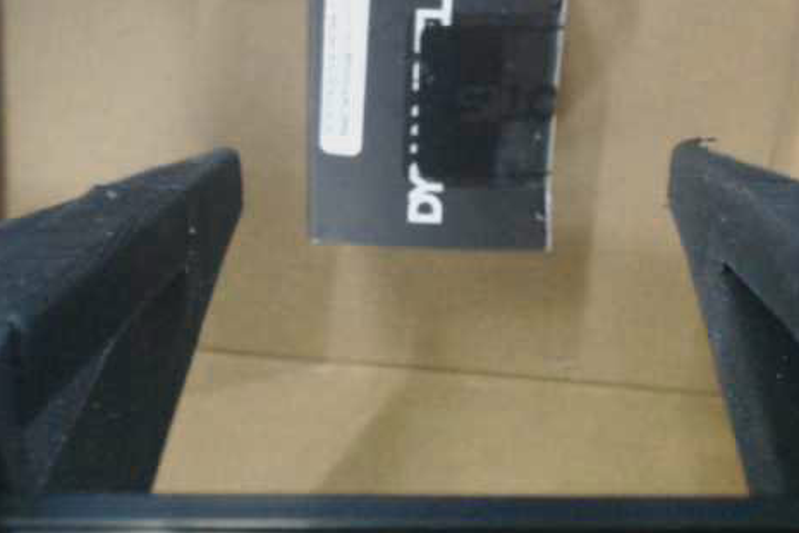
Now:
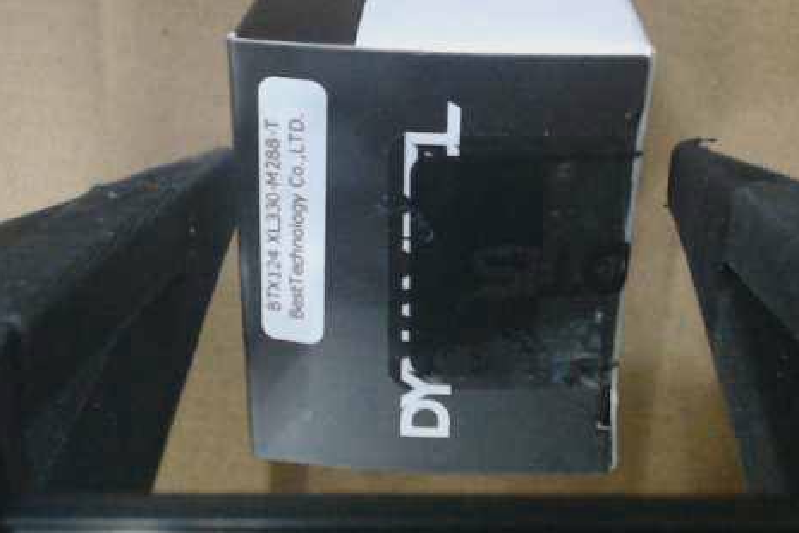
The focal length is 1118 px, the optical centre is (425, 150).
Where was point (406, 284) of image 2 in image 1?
[415, 112]
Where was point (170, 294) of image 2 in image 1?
on the gripper
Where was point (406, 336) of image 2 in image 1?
[414, 148]
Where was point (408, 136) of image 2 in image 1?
[418, 12]
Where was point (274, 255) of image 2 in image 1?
[331, 94]
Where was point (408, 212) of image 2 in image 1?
[417, 63]
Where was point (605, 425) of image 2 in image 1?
[542, 216]
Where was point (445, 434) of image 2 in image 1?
[438, 220]
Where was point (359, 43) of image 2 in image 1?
out of view
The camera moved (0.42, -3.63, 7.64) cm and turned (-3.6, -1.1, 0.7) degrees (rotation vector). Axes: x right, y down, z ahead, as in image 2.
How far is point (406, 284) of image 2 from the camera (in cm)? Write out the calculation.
In image 1: (415, 112)
Lens distortion: small
Without the rotation = (415, 112) rotated by (3.6, 1.1, -0.7) degrees = (436, 41)
Parallax in y = 41 - 284 = -243 px
Pixels from centre = 41 - 150 = -109 px
Depth = (focal length * move down - pixels from centre * move ahead) / parallax = (1118 * (-3.63) - (-109) * 7.64) / (-243) = (-4058.34 - (-832.76)) / (-243) = -3225.58 / (-243) = 13.3 cm
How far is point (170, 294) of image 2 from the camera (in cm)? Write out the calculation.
In image 1: it moves with the camera, so can't triangulate
Depth ~ 13.3 cm
